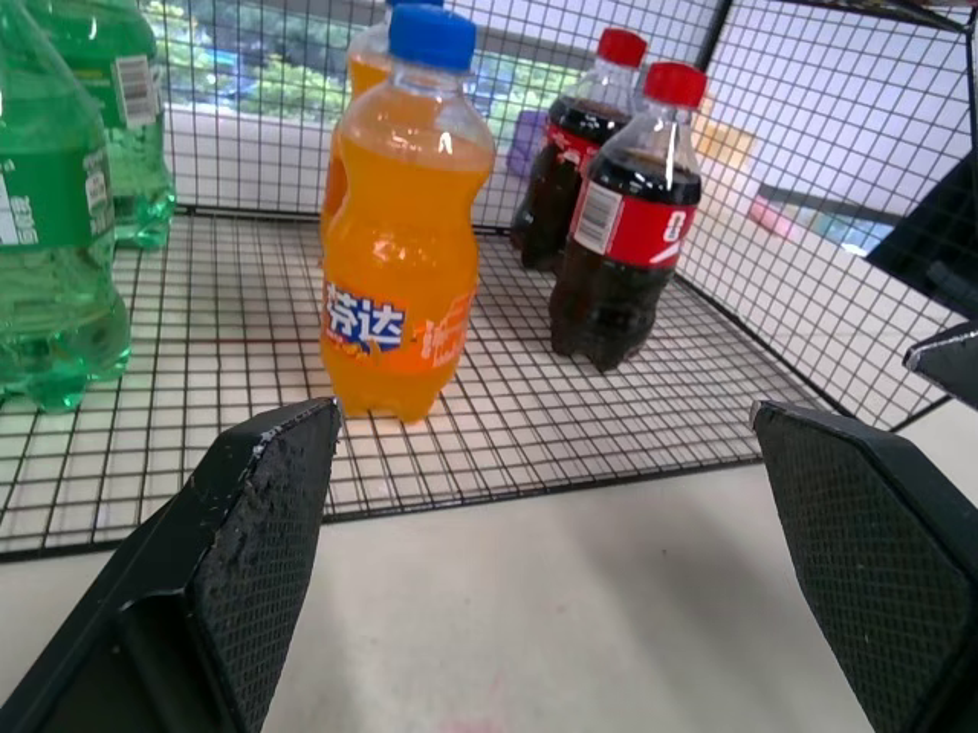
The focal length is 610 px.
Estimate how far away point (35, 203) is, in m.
0.188
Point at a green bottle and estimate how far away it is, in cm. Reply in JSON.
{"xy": [63, 312], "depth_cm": 21.2}
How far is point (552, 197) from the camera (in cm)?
39.8
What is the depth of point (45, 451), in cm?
21.2
